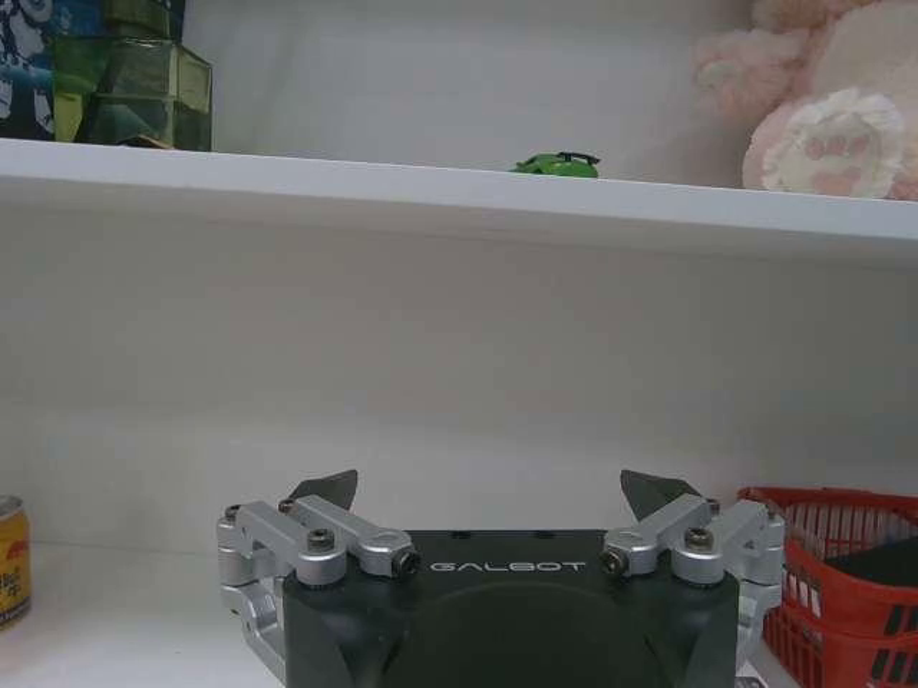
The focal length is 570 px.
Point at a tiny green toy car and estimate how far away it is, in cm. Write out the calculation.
Location: (562, 164)
Opposite edges: (526, 161), (595, 166)
Size in the image = √((595 - 526)² + (166 - 161)²) = 69 px
Physical size ≈ 4.3 cm
Depth = focal length × physical size / size in the image = 570 × 4.3 / 69 = 35.5 cm
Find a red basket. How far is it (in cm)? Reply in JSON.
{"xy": [842, 631], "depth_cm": 38.0}
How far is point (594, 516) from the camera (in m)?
0.55
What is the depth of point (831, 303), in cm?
51.2
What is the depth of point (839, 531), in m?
0.54
